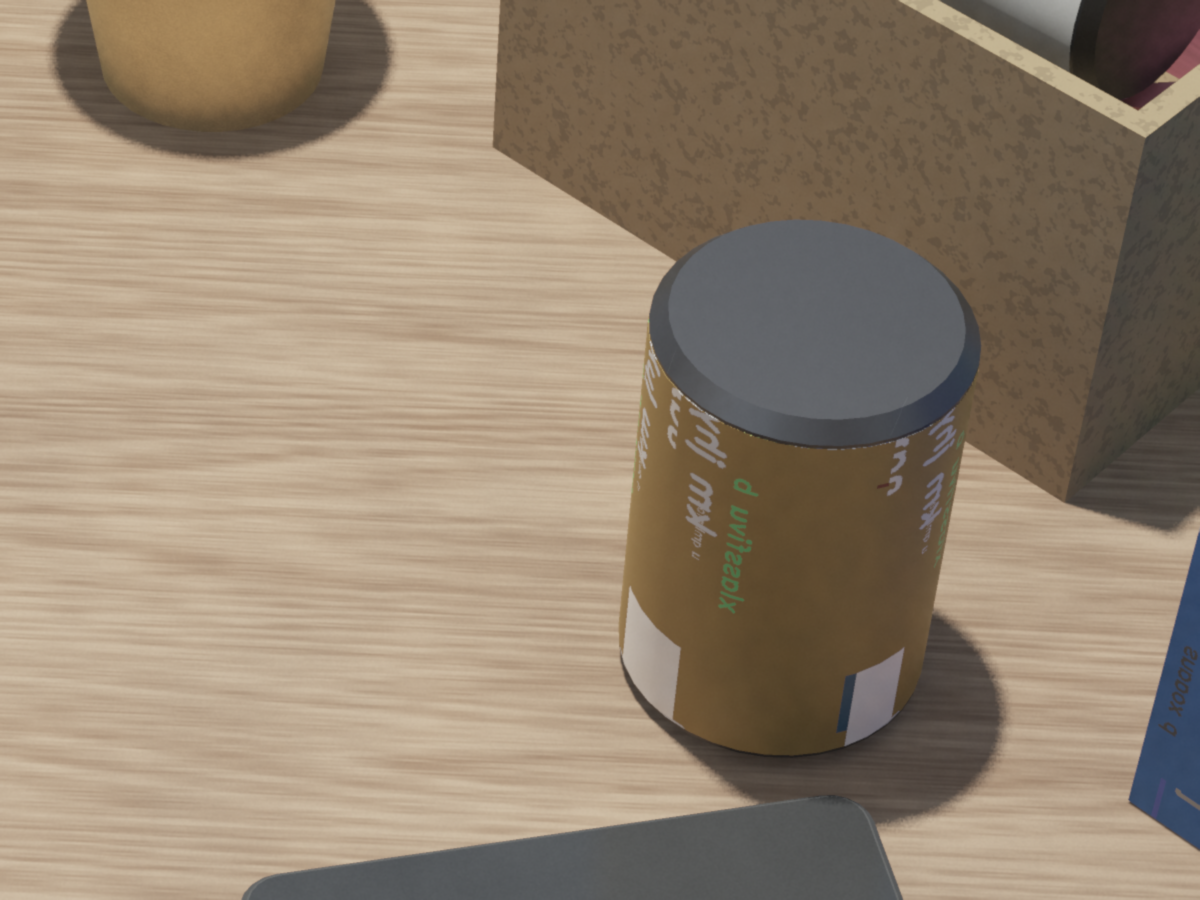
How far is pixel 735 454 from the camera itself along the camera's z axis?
2.425ft

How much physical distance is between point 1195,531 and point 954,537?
6.3cm

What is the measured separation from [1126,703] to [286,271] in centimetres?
25.6

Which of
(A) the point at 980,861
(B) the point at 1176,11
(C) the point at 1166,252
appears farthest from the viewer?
(B) the point at 1176,11

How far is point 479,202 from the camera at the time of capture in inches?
37.25

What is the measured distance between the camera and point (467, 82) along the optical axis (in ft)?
3.229

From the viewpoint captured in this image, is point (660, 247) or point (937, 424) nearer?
point (937, 424)

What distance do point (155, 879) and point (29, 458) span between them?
14.0 cm

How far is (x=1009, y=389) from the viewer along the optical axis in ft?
2.846

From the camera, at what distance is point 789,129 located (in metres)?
0.874

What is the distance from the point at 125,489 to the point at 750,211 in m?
0.180

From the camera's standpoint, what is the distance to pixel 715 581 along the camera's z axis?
30.22 inches

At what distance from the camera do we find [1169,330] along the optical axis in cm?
87.0

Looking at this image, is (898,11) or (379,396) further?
(379,396)

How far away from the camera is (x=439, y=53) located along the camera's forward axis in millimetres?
993

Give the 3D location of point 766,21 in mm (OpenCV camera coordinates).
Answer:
(42, -108, 860)

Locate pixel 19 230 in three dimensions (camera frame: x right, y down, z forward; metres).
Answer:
(-0.157, -0.059, 0.926)

